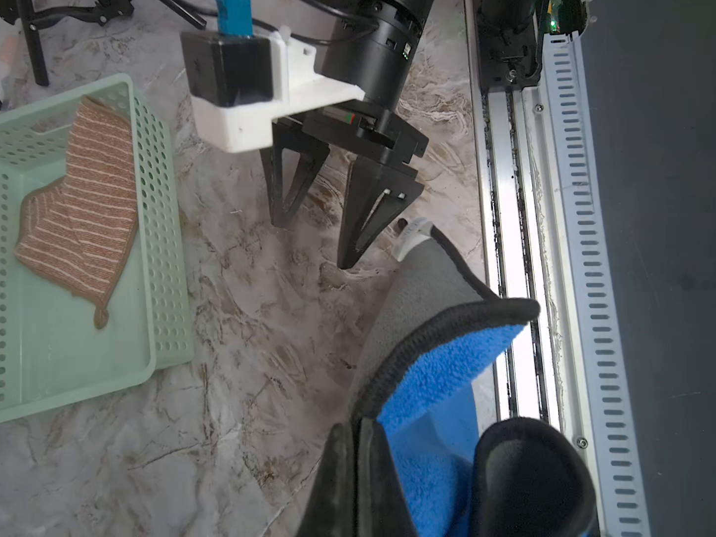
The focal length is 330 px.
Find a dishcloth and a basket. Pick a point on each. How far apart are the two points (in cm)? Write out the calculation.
Dishcloth: at (79, 214), depth ≈ 42.1 cm
Basket: at (23, 356), depth ≈ 41.2 cm
Offset in the image plane ≈ 17.8 cm
Depth offset = 42.1 - 41.2 = 0.9 cm
Distance = √(offset in the image plane² + depth offset²) = √(17.8² + 0.9²) = 17.8 cm
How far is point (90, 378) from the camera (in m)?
0.395
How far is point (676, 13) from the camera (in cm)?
41.5
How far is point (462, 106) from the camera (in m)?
0.424
